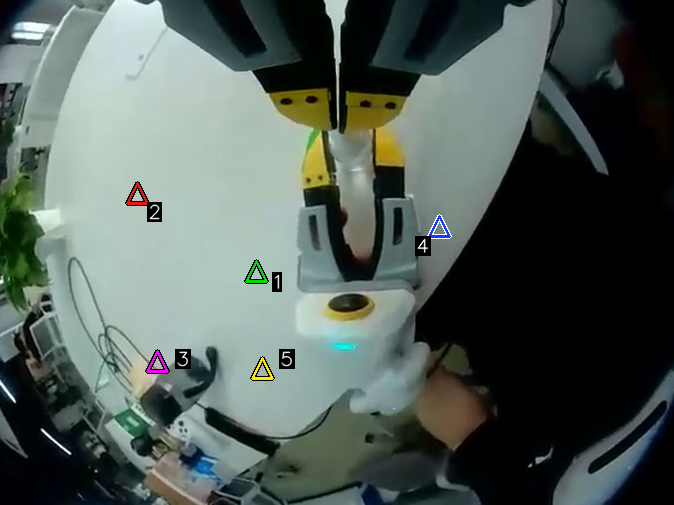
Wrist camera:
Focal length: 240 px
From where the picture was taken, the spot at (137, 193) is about 28.9 cm away.
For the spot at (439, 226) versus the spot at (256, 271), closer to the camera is the spot at (439, 226).
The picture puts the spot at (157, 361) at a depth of 38.0 cm.
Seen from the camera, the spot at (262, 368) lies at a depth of 31.5 cm.
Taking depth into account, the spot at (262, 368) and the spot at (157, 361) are 28.8 cm apart.
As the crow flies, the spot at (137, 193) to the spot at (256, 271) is 25.4 cm.
